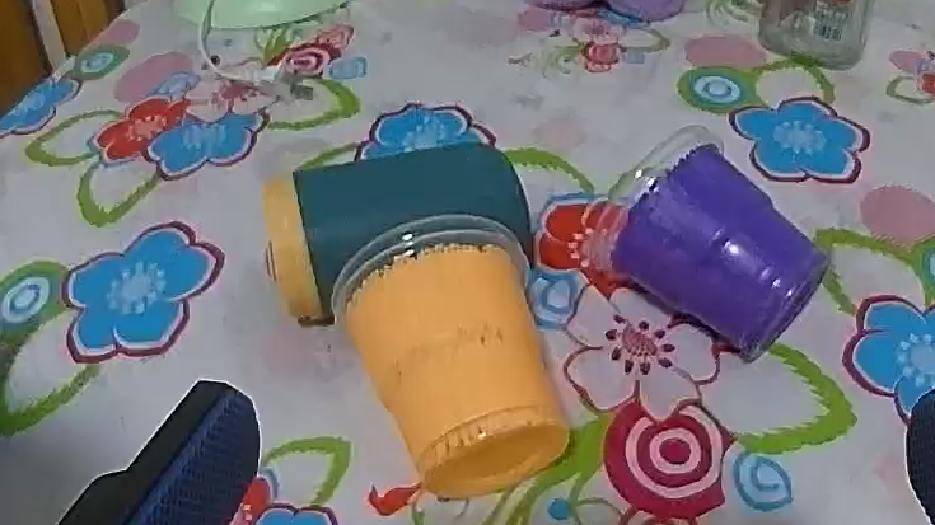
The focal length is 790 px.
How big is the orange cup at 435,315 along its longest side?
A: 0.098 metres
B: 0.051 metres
A
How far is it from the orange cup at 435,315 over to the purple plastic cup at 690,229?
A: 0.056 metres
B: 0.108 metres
B
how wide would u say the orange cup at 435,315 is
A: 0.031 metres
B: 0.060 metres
B
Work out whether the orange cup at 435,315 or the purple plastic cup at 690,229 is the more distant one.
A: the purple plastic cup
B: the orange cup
A
